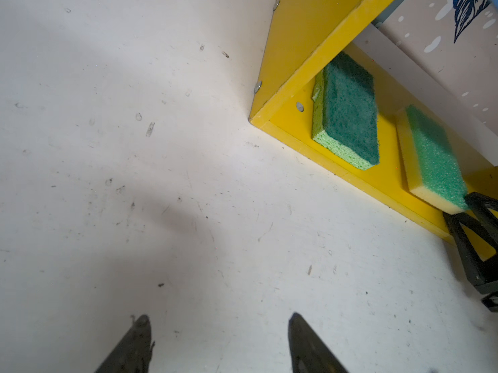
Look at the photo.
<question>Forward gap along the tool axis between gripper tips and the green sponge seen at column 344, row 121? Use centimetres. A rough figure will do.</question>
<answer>About 15 cm</answer>
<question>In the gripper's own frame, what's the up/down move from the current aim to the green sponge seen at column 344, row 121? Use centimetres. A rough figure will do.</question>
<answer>Up: 5 cm</answer>
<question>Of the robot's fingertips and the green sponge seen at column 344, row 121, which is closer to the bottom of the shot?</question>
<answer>The robot's fingertips</answer>
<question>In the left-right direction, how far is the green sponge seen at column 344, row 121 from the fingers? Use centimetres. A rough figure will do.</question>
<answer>Right: 11 cm</answer>
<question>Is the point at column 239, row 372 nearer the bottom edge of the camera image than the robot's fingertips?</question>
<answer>Yes</answer>
